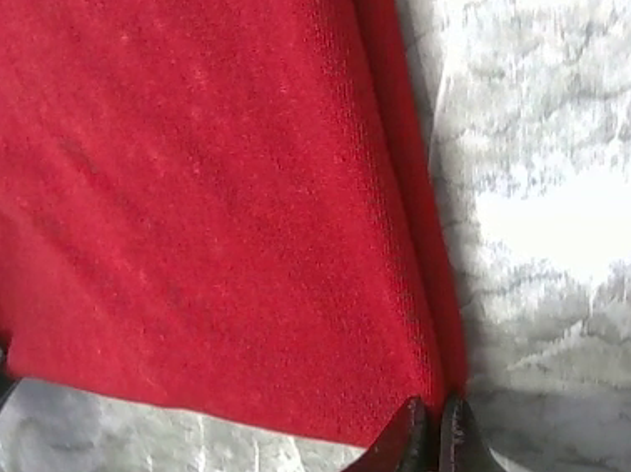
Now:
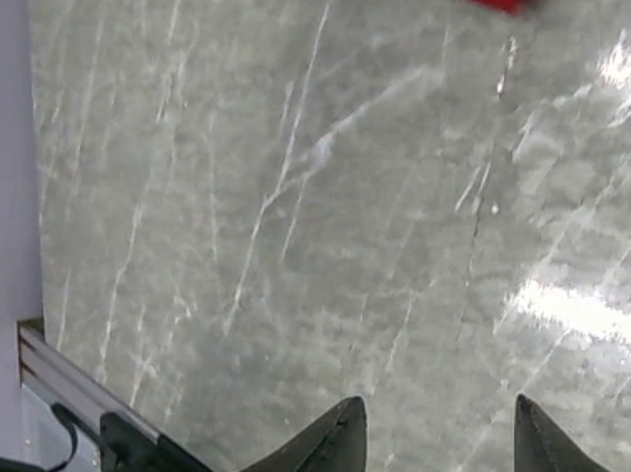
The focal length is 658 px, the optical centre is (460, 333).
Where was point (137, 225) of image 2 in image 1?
out of view
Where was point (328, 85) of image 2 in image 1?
out of view
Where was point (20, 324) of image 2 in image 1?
out of view
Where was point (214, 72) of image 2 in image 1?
out of view
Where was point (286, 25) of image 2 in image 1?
out of view
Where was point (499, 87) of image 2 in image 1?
out of view
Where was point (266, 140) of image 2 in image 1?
out of view
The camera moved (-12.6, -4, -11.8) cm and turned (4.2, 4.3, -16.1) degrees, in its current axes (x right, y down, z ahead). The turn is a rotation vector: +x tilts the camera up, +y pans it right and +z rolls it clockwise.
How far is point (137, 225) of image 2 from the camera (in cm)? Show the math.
Same point in image 1: out of view, so can't triangulate
Depth by eye ≈ 51.3 cm
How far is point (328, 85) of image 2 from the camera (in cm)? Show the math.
Same point in image 1: out of view, so can't triangulate
Depth by eye ≈ 36.2 cm
